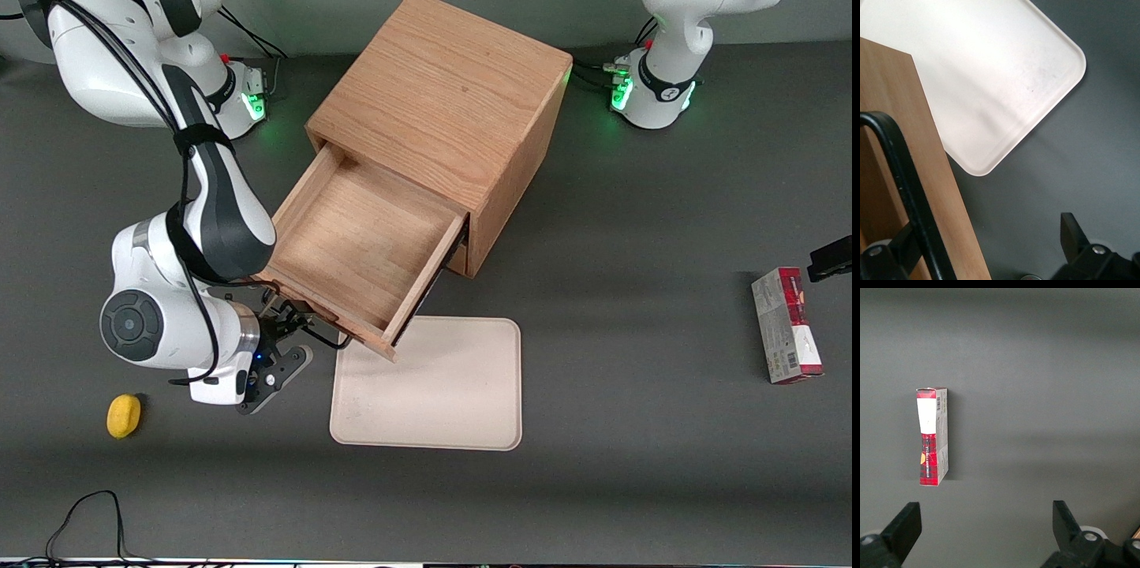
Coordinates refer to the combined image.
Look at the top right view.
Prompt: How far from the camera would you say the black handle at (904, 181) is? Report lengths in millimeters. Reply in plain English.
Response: The camera sees the black handle at (904, 181) at a depth of 114 mm.

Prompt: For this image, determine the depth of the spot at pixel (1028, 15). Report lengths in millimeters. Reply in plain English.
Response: In camera coordinates, the spot at pixel (1028, 15) has a depth of 333 mm.

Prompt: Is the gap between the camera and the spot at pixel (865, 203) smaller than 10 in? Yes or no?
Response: Yes.

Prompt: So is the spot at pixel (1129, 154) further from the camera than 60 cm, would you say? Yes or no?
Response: No.

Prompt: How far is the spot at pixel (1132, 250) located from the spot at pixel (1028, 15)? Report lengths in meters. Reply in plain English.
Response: The vector from the spot at pixel (1132, 250) to the spot at pixel (1028, 15) has a length of 0.406 m.

